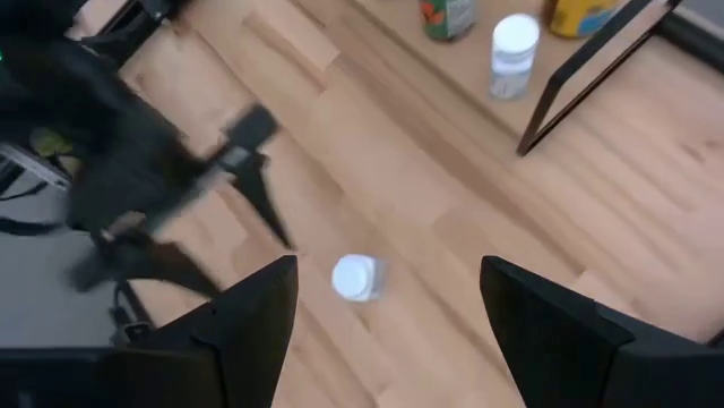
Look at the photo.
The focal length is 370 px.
Operator: The gripper needs to line up with the small white bottle near (516, 33); what side-to-side move does that take, in cm? Format: JSON Use signs: + is right.
Robot: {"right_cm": 13.2}
Operator: How far is the small white bottle near (516, 33) beyond where the jaws currently end, along the gripper axis, in cm? Format: JSON
Robot: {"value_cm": 26.9}
Operator: The small white bottle near (516, 33): does the gripper go up or down in its camera picture to point straight at it? Format: JSON
Robot: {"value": "up"}
